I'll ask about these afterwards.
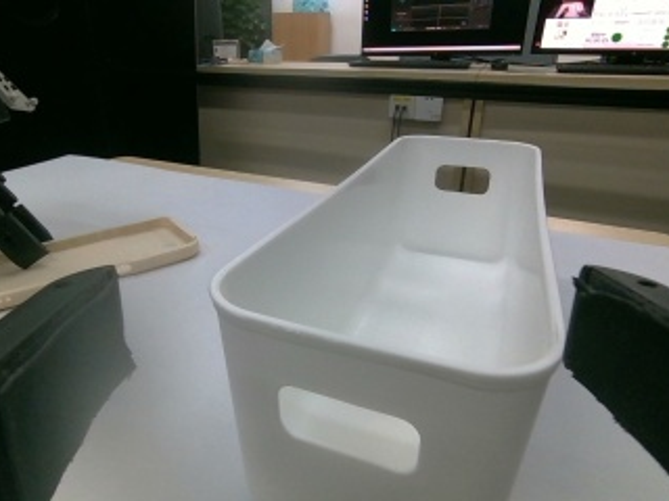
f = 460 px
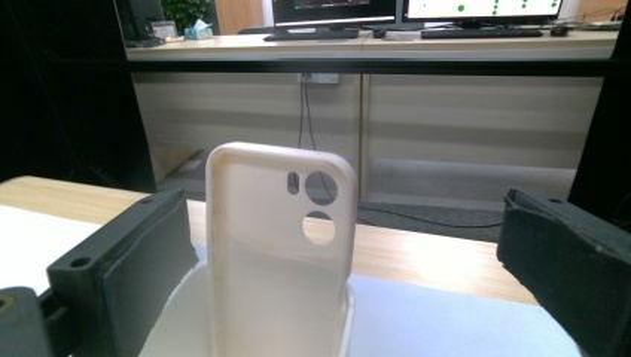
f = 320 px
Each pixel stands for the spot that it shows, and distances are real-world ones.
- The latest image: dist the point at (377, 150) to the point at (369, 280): 1.2m
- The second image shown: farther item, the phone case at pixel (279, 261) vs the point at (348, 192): the phone case at pixel (279, 261)
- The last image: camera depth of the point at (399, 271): 0.3m
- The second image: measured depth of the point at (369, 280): 0.3m
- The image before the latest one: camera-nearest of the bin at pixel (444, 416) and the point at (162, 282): the bin at pixel (444, 416)
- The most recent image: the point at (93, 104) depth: 1.3m
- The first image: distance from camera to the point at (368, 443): 0.2m
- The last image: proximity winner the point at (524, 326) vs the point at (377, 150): the point at (524, 326)
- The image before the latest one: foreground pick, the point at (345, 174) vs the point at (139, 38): the point at (139, 38)
